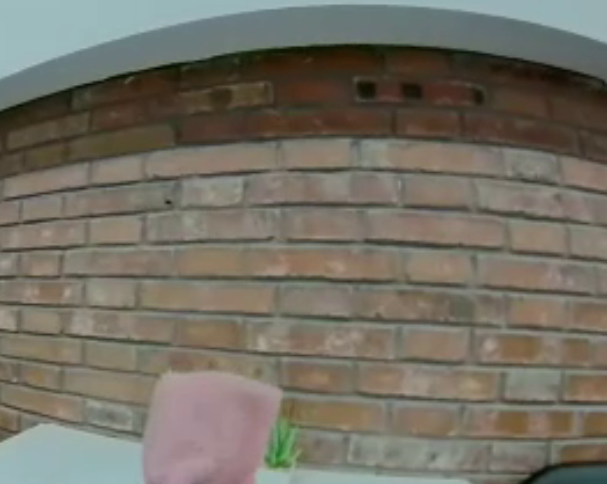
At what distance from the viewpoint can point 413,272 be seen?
56.8cm

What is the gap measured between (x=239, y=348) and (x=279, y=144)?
34.3 centimetres

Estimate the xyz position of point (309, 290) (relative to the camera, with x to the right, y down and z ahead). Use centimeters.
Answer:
(1.0, 7.5, 55.9)

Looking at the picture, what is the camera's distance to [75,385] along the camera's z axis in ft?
1.706

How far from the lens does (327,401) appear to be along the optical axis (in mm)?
531

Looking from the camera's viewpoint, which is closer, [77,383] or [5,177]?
[77,383]

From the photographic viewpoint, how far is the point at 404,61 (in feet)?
2.049

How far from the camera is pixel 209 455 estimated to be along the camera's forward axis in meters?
0.097

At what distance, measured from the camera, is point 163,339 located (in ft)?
1.775

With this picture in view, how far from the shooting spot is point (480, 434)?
0.527 metres

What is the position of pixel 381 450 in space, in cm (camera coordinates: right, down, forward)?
(14.3, 32.0, 51.9)

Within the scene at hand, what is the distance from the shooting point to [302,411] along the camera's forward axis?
52.7 cm

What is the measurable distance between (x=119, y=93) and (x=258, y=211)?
373 mm

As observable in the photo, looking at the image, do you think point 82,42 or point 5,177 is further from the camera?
point 5,177

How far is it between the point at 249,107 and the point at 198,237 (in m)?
0.243

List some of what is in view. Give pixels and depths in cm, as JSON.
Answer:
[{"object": "pink cloth", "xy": [193, 434], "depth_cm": 9.8}]

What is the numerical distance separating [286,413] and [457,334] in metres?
0.296
